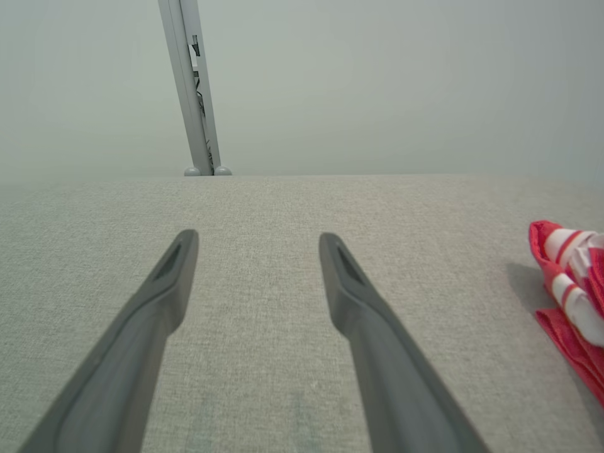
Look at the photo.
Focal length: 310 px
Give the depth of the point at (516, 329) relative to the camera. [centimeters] Somewhere near 20.5 cm.
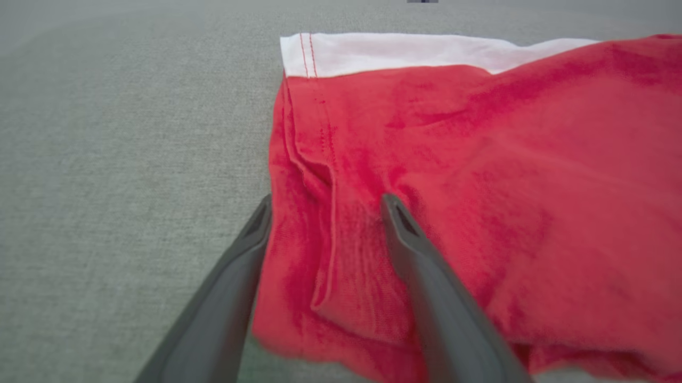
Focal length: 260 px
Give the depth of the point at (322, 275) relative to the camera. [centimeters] Somewhere near 9.1 cm.
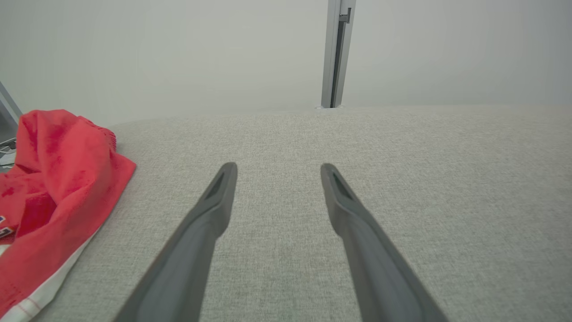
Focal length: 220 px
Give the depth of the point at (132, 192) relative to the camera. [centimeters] Somewhere near 23.2 cm.
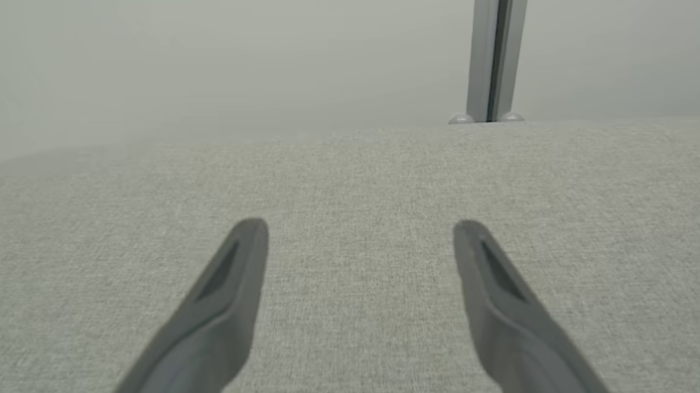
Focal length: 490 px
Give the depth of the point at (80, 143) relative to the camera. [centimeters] Somewhere near 73.4 cm.
